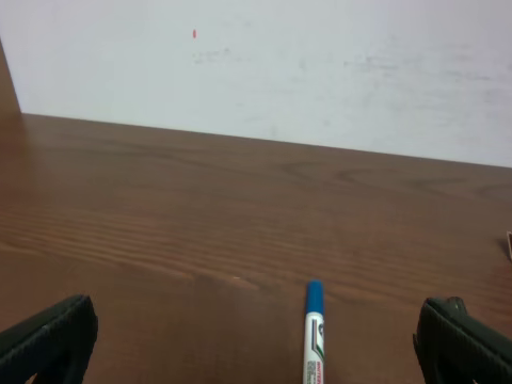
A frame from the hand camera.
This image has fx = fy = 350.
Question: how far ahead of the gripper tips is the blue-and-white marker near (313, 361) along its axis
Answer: ~9.8 centimeters

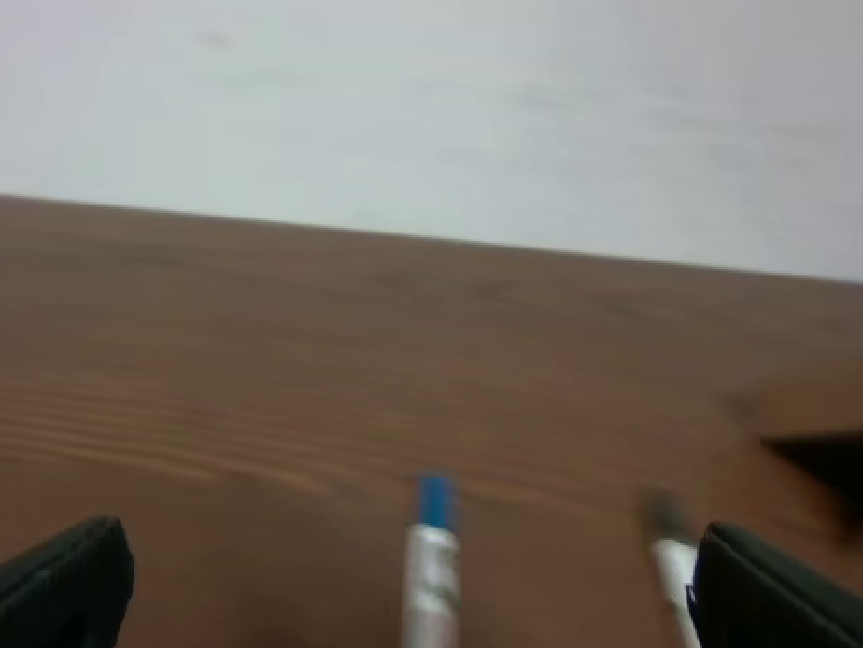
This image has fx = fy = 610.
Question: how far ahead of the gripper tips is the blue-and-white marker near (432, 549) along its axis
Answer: ~13.8 centimeters

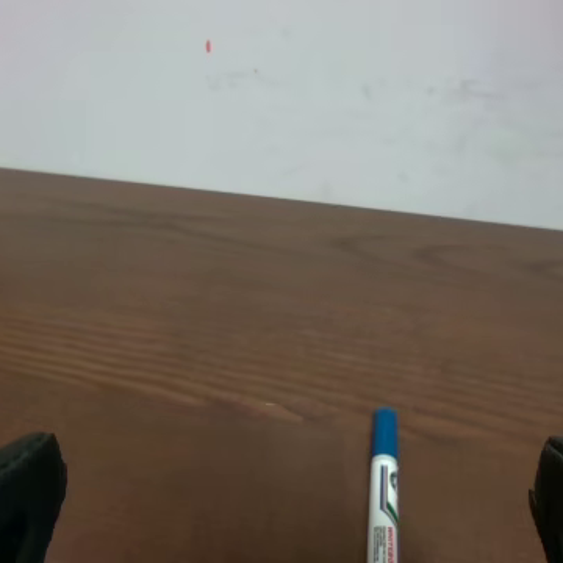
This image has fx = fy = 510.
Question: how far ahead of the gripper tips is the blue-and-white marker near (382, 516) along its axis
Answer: ~10.4 centimeters

